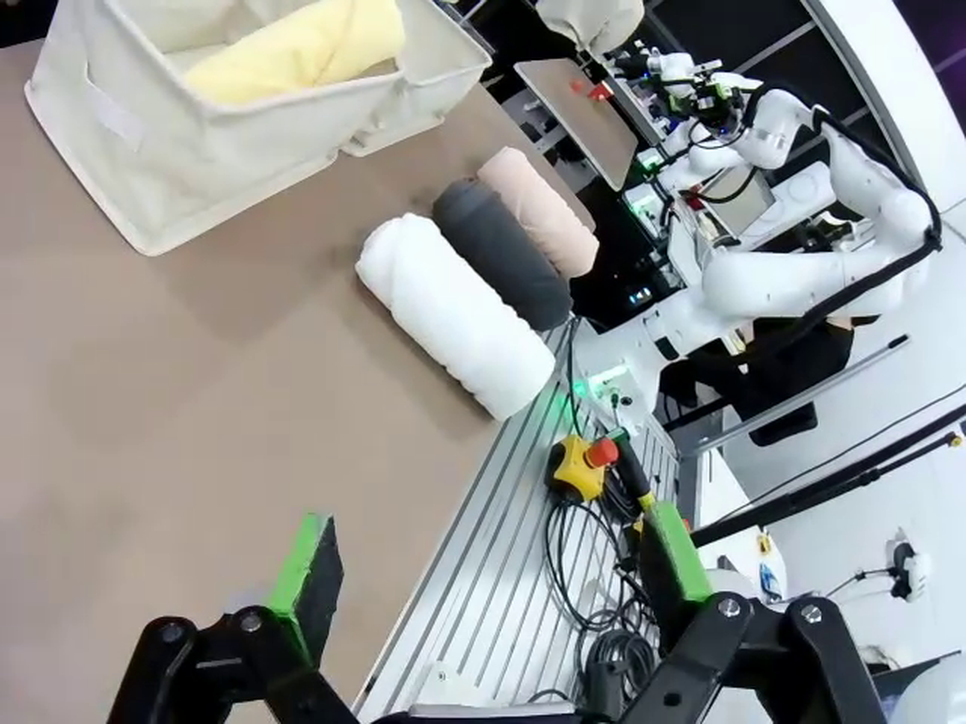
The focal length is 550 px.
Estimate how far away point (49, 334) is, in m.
0.264
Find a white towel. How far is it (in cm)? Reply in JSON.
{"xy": [455, 312], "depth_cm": 47.8}
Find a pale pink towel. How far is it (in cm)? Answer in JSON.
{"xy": [536, 208], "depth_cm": 75.4}
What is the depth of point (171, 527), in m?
0.279
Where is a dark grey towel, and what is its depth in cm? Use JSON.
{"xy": [501, 251], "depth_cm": 60.9}
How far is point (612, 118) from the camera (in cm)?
231.9
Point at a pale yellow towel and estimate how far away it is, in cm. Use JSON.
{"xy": [295, 52], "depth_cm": 38.9}
